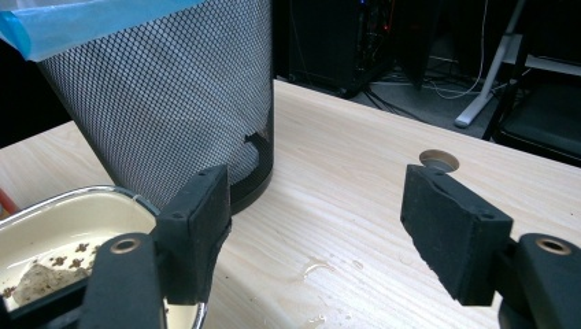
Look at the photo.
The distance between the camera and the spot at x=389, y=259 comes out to 28.2 cm.
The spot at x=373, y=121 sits 48.1 cm from the camera.
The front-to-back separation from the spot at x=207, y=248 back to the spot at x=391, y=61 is 209.9 cm.
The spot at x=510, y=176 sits 36.7 cm from the camera.
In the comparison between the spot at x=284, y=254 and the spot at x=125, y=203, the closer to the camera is the spot at x=125, y=203.
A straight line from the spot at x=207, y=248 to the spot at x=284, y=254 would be 22.4 cm long.
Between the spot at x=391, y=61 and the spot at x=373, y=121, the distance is 192.9 cm.
